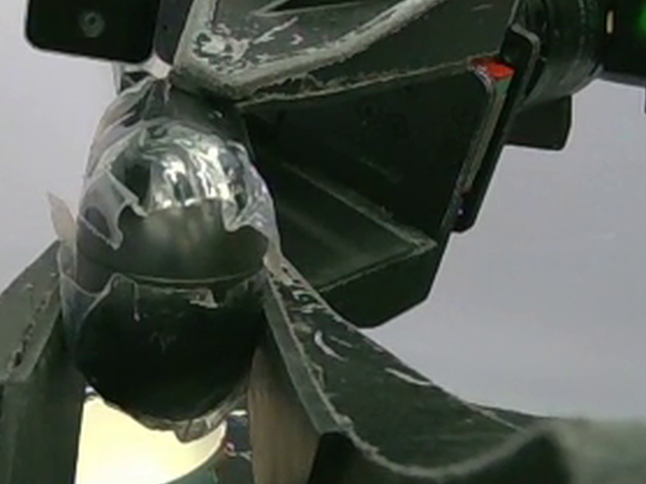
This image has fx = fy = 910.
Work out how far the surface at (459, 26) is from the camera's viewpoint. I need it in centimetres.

17.0

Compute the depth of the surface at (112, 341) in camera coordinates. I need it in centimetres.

10.6

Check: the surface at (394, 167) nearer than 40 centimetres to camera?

yes

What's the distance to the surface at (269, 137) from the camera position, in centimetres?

21.6

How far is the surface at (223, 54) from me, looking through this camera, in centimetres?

14.1

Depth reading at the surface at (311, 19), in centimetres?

16.3

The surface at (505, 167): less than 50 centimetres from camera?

no

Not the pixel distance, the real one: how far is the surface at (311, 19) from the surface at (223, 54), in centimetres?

2.8

